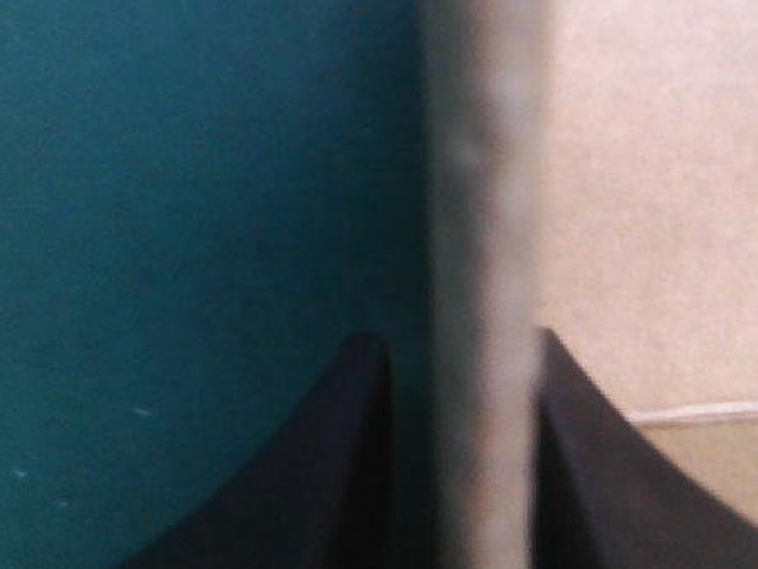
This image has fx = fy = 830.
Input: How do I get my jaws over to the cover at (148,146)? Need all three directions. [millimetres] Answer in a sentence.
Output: The move that takes the tool tip to the cover at (148,146), in its own frame, is 58 mm to the left, 19 mm up and 52 mm forward.
